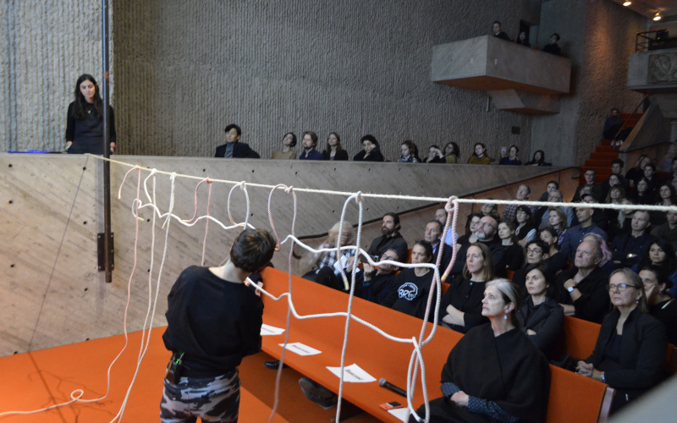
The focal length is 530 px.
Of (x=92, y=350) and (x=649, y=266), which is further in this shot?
(x=92, y=350)

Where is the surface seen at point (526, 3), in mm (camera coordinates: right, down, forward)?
(4201, -4635, 11828)

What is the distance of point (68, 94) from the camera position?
5.25 m

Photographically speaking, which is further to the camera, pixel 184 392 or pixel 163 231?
pixel 163 231

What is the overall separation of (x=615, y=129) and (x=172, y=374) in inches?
482

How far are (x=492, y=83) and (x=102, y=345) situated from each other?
844cm

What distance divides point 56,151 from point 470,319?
415 cm

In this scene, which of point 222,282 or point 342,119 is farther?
point 342,119

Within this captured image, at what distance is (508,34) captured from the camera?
1148 cm

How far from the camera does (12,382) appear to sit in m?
3.83

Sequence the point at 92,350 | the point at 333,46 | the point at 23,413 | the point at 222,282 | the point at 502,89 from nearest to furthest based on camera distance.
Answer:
the point at 222,282 < the point at 23,413 < the point at 92,350 < the point at 333,46 < the point at 502,89

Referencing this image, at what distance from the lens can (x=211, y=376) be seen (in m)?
2.17

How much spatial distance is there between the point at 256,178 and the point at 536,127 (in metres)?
8.84

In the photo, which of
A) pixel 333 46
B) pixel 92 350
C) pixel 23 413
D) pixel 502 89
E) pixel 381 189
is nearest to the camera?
pixel 23 413

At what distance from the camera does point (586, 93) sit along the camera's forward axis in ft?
39.0

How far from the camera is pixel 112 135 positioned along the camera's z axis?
16.8ft

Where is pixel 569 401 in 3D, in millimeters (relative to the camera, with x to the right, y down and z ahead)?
(1066, 875, 2441)

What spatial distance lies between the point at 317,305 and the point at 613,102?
38.6ft

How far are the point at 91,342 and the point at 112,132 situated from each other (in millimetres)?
1964

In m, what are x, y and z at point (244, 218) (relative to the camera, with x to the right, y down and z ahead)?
(-1.01, 0.08, 5.65)

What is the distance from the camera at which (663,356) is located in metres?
2.63

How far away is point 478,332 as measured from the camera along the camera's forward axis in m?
2.68

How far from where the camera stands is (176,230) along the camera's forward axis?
5129 millimetres
